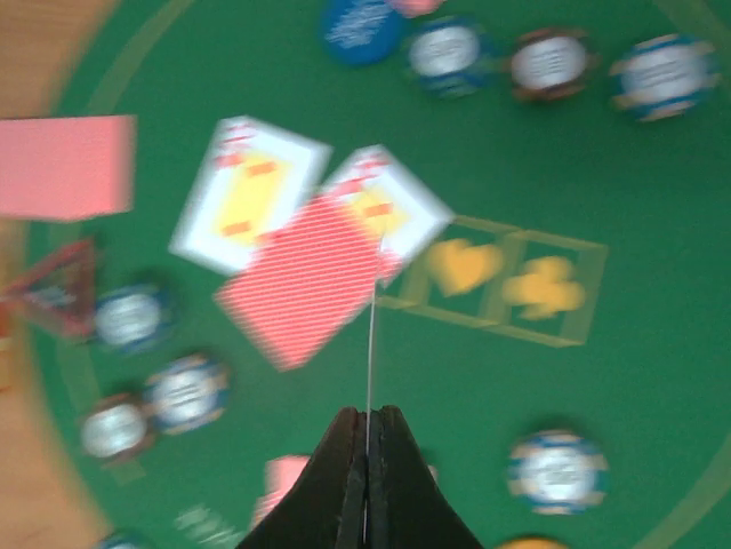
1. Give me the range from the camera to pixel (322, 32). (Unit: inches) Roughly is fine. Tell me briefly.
Judging by eye, pixel (322, 32) is 11 in from the camera.
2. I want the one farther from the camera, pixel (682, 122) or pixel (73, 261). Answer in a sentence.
Out of pixel (682, 122) and pixel (73, 261), the one further from the camera is pixel (73, 261).
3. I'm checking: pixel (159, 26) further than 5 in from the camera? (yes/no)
yes
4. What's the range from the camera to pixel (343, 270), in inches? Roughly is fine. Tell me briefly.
The camera is separated from pixel (343, 270) by 10 in.
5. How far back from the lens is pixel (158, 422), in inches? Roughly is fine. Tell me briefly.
The camera's distance to pixel (158, 422) comes out to 10 in.
